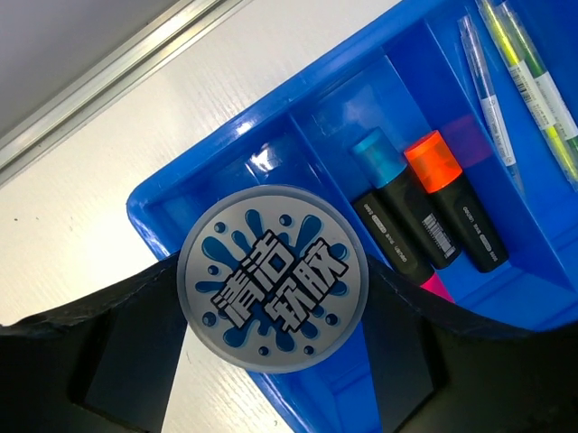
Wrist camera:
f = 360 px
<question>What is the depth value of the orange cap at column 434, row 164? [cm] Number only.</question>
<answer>23.3</answer>
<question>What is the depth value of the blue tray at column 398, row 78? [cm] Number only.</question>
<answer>23.7</answer>
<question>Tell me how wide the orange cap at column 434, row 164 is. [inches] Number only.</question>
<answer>1.0</answer>
